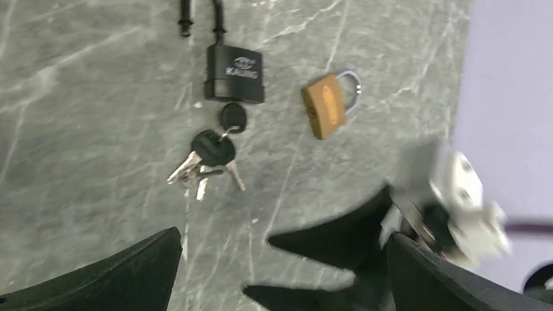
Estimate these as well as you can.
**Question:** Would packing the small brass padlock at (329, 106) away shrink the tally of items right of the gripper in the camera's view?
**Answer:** yes

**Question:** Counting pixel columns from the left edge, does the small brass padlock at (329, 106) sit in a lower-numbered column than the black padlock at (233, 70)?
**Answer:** no

